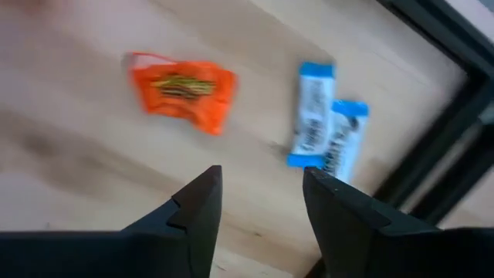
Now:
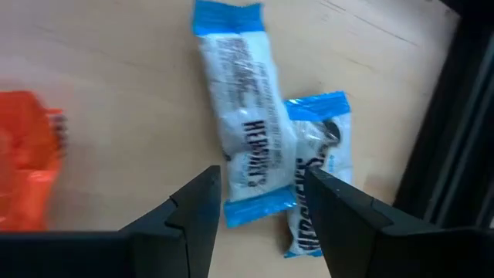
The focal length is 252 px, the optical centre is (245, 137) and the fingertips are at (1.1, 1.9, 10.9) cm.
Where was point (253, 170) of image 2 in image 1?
[308, 142]
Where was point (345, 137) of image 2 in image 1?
[360, 129]
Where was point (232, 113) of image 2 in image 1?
[306, 113]
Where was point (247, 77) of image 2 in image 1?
[318, 98]
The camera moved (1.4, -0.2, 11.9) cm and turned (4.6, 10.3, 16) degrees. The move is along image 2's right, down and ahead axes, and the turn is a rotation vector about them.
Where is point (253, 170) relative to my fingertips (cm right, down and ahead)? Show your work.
Match in image 1: (308, 142)
Lens distortion: small, but the parallax is too slight for a reliable depth
Depth by eye: about 10.4 cm
Right of the camera = (x - centre x) * depth / focal length = (253 - 245) * 10.4 / 252 = 0.3 cm
Down from the camera = (y - centre y) * depth / focal length = (170 - 137) * 10.4 / 252 = 1.4 cm
Offset = (right, down, depth) - fingertips = (0.3, 1.4, 10.4) - (1.1, 1.9, 10.9) = (-0.8, -0.5, -0.5) cm
Is that point where the fingertips would close? yes
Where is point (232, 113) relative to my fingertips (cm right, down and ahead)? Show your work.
Match in image 1: (306, 113)
Lens distortion: small, but the parallax is too slight for a reliable depth
Depth by eye: about 9.8 cm
Right of the camera = (x - centre x) * depth / focal length = (232 - 245) * 9.8 / 252 = -0.5 cm
Down from the camera = (y - centre y) * depth / focal length = (113 - 137) * 9.8 / 252 = -0.9 cm
Offset = (right, down, depth) - fingertips = (-0.5, -0.9, 9.8) - (1.1, 1.9, 10.9) = (-1.6, -2.8, -1.1) cm
Is that point where the fingertips would close? no
